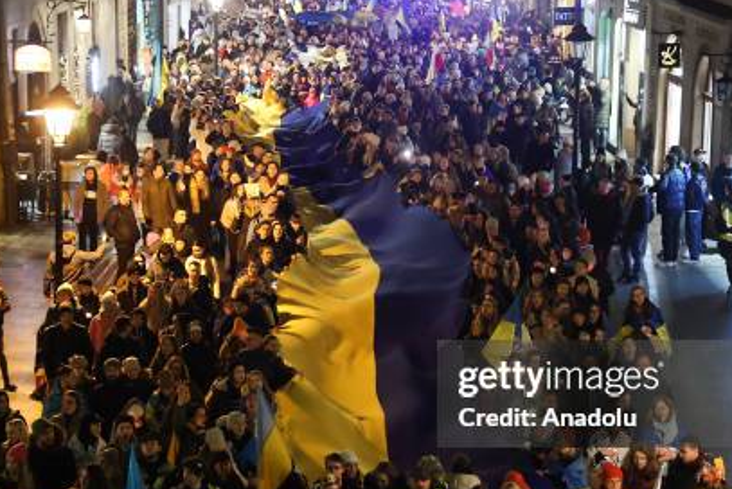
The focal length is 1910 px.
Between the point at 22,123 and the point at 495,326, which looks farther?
the point at 22,123

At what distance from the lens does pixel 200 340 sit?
1699 cm

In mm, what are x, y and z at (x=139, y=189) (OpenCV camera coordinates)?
(-3240, -784, 27329)

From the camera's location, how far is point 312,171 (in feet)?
102

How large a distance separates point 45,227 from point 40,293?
6276 millimetres

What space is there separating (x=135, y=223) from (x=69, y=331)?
6835mm

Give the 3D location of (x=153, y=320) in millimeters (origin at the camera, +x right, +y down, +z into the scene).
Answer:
(-2143, 772, 19290)

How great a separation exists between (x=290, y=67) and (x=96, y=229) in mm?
19451

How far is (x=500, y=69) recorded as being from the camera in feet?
156

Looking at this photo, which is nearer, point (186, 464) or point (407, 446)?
point (186, 464)

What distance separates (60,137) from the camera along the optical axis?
68.4 feet

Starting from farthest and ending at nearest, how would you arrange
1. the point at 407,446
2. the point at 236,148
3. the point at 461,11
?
1. the point at 461,11
2. the point at 236,148
3. the point at 407,446

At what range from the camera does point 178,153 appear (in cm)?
3551

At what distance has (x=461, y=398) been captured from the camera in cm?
1640

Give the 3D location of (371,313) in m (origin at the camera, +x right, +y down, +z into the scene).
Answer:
(0.05, 0.69, 19.09)

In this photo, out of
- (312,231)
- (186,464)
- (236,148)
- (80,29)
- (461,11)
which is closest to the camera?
(186,464)

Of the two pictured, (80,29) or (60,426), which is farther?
(80,29)

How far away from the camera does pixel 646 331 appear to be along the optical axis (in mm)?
17029

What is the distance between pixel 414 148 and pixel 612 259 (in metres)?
5.12

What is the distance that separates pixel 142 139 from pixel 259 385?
3128 cm

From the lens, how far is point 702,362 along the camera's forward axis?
73.2 feet

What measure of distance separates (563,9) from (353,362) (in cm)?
2668

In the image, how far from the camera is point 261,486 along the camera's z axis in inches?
531
